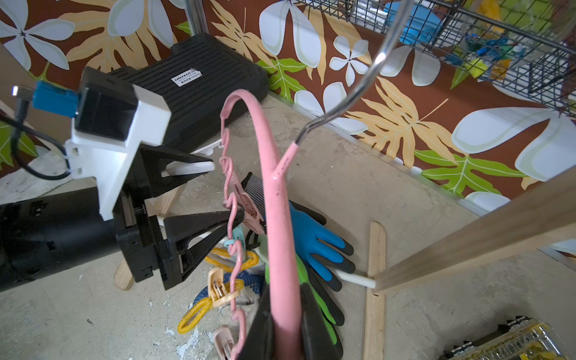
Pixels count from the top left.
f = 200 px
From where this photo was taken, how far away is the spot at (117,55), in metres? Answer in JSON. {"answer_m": 0.506}
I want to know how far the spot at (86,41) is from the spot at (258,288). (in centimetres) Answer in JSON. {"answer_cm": 61.7}
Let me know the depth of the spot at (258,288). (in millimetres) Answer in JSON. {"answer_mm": 344}
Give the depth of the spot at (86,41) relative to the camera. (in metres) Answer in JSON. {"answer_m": 0.448}
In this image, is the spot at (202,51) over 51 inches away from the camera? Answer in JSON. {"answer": false}
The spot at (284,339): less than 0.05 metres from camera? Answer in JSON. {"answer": false}
